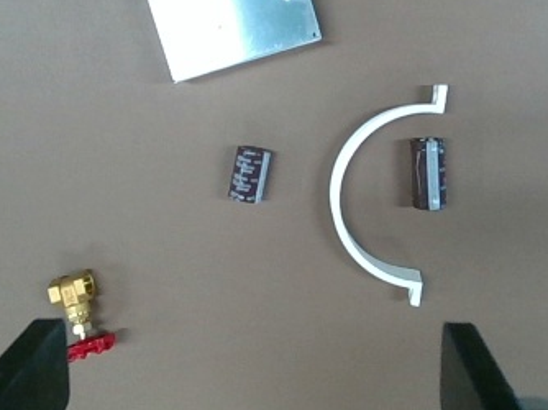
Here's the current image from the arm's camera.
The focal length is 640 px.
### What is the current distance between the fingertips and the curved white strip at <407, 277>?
17.0 inches.

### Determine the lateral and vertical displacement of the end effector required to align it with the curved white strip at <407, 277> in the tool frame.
Right by 4.4 inches, then down by 4.7 inches.

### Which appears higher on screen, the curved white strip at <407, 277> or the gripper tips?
The curved white strip at <407, 277>.

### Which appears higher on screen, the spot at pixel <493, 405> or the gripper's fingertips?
The gripper's fingertips.

